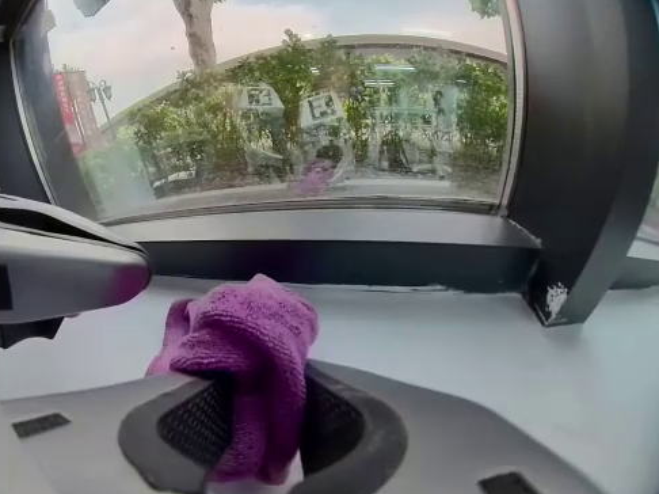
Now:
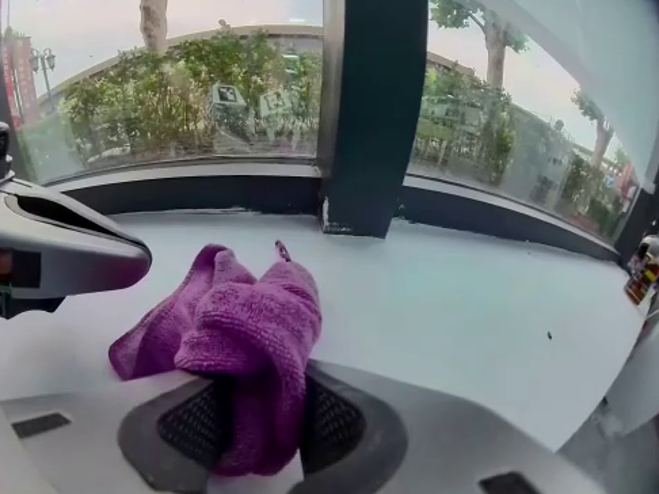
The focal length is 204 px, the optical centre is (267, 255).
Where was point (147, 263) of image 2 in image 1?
moved
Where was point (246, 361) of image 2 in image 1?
on the gripper
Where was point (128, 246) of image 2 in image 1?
moved
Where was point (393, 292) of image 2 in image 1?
out of view
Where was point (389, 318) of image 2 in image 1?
out of view
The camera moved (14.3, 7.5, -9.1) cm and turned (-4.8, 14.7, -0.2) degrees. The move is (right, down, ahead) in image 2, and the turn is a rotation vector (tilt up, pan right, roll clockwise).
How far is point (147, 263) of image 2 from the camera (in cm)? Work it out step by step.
Match in image 1: it moved, so can't triangulate
Depth by eye ≈ 12.2 cm
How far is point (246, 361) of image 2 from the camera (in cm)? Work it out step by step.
Match in image 1: it moves with the camera, so can't triangulate
Depth by eye ≈ 7.7 cm
